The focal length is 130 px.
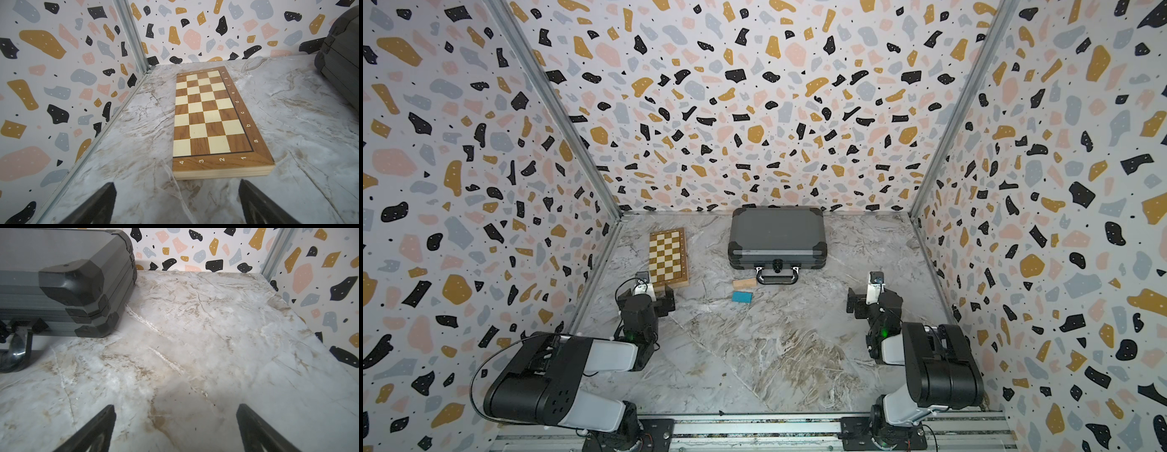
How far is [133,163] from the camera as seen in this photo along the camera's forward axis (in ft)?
0.698

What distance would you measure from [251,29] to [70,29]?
0.456m

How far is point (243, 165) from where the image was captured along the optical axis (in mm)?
149

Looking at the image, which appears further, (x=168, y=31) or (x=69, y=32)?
(x=168, y=31)

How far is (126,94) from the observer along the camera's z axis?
1.416ft

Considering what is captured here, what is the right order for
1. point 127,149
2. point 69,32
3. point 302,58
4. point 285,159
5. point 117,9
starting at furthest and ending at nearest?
1. point 117,9
2. point 302,58
3. point 69,32
4. point 127,149
5. point 285,159

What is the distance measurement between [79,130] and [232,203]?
1.129 feet

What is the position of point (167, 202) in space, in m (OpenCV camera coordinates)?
(-0.013, 0.105, 0.164)

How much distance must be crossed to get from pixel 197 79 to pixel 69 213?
311 millimetres

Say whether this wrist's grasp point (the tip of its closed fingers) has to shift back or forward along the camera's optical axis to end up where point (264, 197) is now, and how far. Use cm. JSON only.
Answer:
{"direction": "back", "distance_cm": 2.2}

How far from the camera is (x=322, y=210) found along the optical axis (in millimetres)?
132

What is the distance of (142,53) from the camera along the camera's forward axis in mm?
467

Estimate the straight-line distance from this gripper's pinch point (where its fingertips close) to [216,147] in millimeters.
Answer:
92

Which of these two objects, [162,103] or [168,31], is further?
[168,31]

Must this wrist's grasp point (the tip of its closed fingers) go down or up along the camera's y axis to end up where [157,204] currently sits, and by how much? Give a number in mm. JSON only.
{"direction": "down", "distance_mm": 57}

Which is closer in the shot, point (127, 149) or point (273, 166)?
point (273, 166)

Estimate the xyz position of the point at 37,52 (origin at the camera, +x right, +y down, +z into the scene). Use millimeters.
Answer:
(-260, -112, 233)

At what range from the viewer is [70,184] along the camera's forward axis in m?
0.210

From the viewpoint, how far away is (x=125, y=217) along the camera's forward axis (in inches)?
6.36

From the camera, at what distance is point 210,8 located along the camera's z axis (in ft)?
1.130

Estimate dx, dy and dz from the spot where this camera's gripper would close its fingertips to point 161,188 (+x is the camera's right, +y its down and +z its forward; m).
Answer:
(-0.022, 0.043, 0.082)

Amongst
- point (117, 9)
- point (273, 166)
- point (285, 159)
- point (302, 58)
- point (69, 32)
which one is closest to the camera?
point (273, 166)

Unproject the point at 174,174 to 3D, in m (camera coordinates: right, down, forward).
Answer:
(-0.003, 0.071, 0.164)

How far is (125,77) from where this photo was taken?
43.1 centimetres

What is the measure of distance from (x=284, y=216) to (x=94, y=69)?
1.391 feet

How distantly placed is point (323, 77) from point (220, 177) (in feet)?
1.011

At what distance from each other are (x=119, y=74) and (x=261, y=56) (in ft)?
1.484
